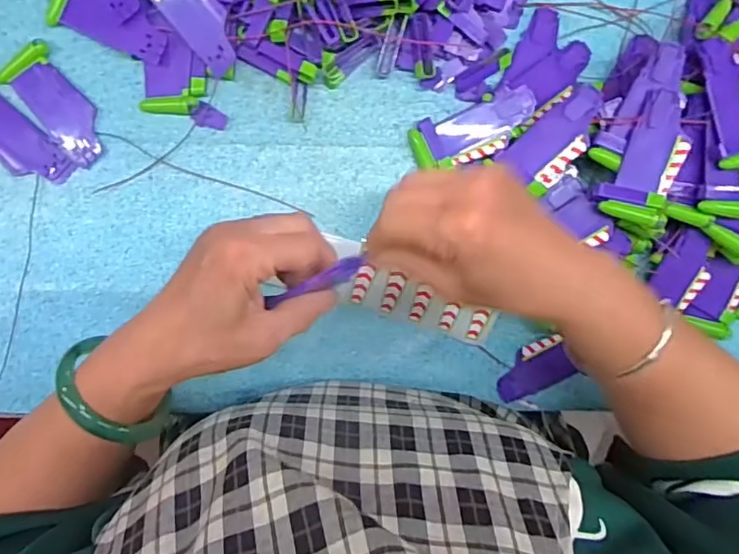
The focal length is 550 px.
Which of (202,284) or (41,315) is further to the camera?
(41,315)

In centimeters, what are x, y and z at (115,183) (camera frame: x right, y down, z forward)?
(-19.4, -7.1, 40.5)

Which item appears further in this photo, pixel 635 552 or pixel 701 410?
pixel 701 410

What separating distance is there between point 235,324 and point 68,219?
211 mm

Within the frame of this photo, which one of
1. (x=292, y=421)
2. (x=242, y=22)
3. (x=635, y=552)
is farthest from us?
(x=242, y=22)

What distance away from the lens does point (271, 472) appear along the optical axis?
26.7cm

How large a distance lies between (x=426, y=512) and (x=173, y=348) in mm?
155

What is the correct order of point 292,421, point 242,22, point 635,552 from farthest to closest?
point 242,22
point 292,421
point 635,552

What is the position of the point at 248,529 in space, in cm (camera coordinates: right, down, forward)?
(-5.6, 11.6, 24.7)

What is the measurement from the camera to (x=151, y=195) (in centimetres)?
40.9

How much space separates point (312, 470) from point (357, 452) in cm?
2.9

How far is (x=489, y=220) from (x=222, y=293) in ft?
0.46

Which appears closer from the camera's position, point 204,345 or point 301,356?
point 204,345

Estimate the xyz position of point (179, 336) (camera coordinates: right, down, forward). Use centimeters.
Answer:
(-10.1, 3.2, 28.3)

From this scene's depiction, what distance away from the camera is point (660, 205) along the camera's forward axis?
0.40 metres

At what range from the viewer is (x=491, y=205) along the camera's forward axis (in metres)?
0.29

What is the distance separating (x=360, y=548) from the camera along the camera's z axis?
0.738ft

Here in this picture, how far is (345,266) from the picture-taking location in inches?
11.88

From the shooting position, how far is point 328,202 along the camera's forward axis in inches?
16.86

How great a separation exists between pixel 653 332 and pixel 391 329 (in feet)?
0.60

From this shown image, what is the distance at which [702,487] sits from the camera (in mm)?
356

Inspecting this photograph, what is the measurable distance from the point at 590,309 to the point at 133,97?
34.8 centimetres

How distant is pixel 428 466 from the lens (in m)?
0.30
